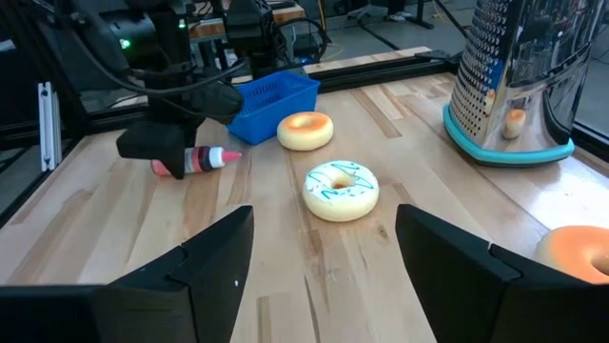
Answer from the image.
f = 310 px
1. After trading the spots of the pink-tipped bottle seen at 203,159 and the white-iced donut seen at 340,191, which way would the pink-tipped bottle seen at 203,159 have moved in the picture, left or right?
right
2. If a person looks straight into the lens, is the pink-tipped bottle seen at 203,159 on their right side relative to the white-iced donut seen at 340,191?
yes
